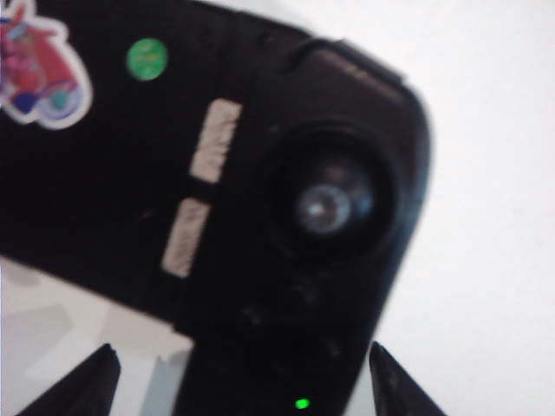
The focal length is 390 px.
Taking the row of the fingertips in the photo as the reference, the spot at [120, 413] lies below it.
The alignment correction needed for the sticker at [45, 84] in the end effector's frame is 4.6 cm to the left and 5.8 cm up.
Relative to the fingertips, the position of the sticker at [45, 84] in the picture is higher.
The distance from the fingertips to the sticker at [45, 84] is 7.9 cm.
